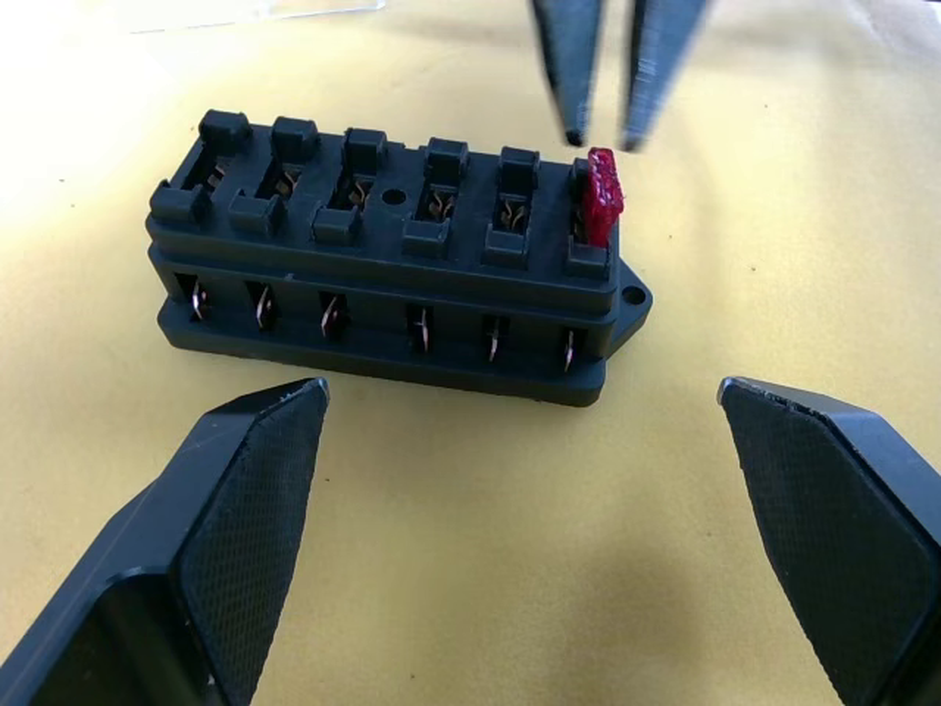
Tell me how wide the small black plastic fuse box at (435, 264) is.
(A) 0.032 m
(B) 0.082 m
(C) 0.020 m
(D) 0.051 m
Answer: D
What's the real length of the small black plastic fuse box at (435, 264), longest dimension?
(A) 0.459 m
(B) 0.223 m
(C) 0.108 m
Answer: C
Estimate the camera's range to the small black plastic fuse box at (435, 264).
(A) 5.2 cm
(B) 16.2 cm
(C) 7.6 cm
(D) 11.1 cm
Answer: D
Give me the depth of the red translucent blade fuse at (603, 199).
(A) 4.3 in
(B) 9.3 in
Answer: A
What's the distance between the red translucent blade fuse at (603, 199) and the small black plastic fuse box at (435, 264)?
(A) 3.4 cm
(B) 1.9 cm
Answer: A
